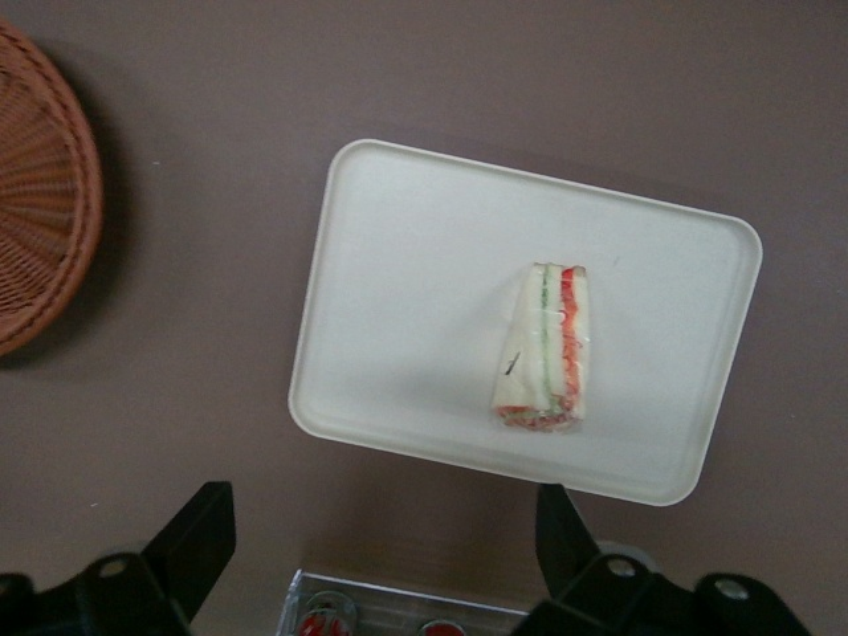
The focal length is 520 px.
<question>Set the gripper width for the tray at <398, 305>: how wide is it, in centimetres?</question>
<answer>26.5 cm.</answer>
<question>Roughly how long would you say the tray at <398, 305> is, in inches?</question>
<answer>15.0 in.</answer>
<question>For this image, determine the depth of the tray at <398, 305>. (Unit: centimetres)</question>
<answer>45.4 cm.</answer>
